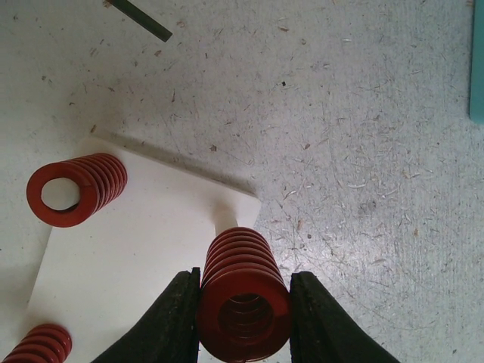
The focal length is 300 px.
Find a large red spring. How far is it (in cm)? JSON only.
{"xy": [243, 283], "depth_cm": 8.6}
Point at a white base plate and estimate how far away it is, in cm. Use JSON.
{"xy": [144, 249], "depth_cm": 19.6}
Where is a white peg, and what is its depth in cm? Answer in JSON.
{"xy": [224, 217], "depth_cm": 18.7}
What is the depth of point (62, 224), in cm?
13.1
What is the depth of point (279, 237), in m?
0.215
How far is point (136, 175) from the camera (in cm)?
18.7
